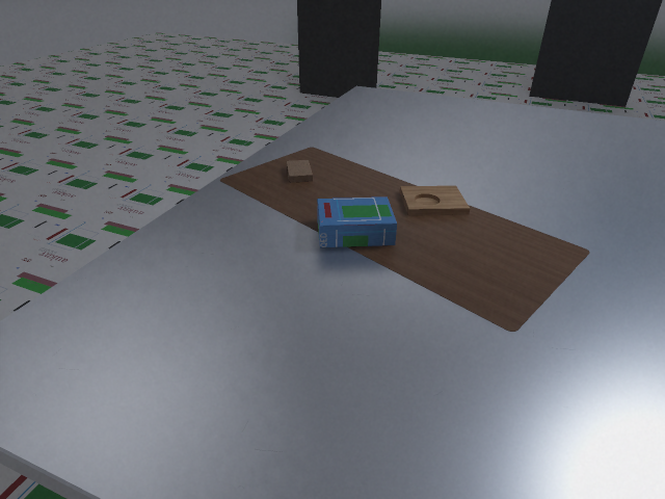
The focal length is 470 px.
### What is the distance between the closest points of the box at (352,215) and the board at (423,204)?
roughly 1.4 inches

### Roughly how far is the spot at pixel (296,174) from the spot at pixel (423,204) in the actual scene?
roughly 8.7 inches

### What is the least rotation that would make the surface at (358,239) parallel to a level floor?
roughly 90°

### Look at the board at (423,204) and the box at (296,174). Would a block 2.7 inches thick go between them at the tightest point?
yep

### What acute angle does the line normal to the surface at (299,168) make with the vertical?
roughly 0°

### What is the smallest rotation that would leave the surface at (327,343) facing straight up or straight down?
roughly 0°

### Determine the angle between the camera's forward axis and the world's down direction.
roughly 57°

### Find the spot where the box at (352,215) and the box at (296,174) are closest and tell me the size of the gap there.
roughly 5.2 inches

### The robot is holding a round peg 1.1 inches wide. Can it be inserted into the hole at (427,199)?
yep

